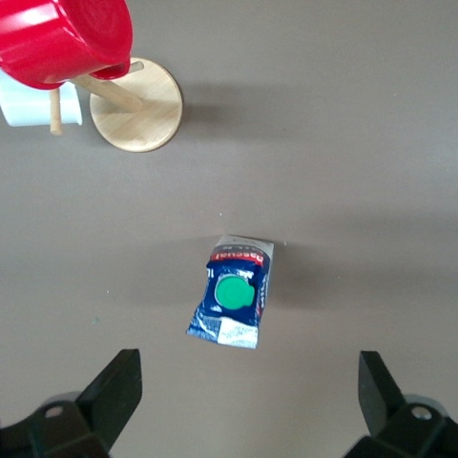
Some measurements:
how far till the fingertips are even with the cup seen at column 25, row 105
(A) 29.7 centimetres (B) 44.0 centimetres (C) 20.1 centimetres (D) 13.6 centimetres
(C)
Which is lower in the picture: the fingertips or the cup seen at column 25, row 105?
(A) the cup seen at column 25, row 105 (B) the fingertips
(B)
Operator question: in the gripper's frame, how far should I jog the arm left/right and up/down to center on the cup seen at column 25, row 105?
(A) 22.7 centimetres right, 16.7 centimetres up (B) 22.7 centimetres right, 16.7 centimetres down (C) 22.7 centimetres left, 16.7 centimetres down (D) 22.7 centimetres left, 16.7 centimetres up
(D)
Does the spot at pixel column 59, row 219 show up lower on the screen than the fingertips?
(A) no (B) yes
(A)
